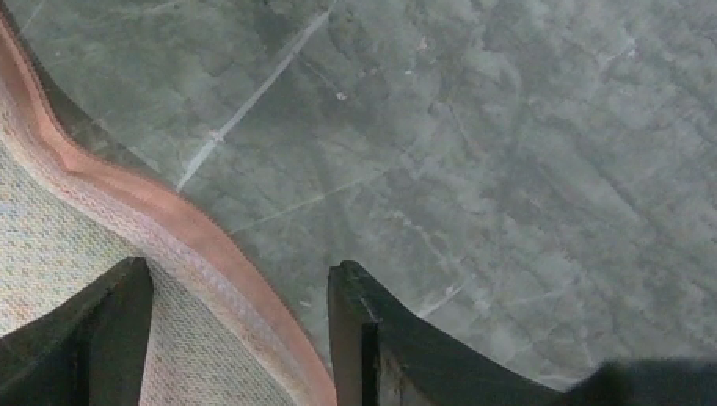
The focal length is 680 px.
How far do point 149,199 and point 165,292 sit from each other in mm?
22

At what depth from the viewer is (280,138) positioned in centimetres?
14.9

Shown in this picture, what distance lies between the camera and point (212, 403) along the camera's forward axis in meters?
0.161

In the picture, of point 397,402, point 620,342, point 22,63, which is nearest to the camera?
point 397,402

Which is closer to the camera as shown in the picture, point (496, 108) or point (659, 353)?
point (496, 108)

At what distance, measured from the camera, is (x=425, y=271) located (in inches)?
6.48

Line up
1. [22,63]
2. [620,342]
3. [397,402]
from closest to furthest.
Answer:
[397,402], [22,63], [620,342]

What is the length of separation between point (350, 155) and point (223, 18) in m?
0.041

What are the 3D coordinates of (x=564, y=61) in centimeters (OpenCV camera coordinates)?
(4.5, -3.2, 15.9)

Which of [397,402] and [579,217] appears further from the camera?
[579,217]

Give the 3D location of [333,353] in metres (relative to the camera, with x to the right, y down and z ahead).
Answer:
(-0.006, 0.033, 0.150)

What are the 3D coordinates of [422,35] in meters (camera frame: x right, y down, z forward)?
(0.013, -0.037, 0.150)

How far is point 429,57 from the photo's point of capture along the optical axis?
0.498ft

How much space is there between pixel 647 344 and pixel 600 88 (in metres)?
0.067

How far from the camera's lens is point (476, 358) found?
0.091 metres

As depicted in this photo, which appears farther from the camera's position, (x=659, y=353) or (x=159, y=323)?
(x=659, y=353)

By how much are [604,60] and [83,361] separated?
0.128 metres

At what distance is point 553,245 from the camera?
0.170m

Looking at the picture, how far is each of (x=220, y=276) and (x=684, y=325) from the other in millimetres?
118

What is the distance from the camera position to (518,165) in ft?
0.535

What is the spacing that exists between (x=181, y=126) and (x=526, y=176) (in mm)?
80

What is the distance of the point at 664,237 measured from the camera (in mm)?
176

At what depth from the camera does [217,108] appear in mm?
144
